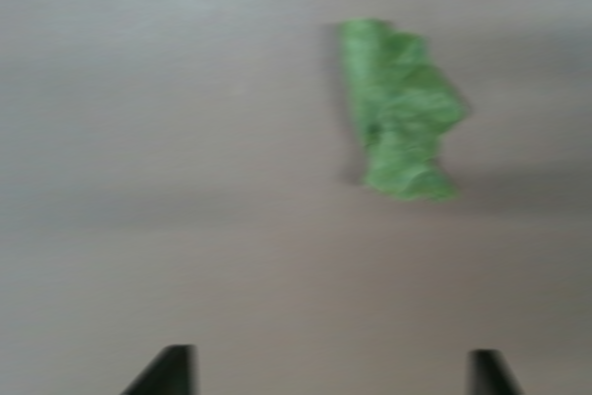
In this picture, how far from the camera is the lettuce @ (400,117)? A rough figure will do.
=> about 32 cm
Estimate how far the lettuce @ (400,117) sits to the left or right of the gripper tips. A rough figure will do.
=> right 4 cm
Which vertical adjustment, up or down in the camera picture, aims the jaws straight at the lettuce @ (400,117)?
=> up
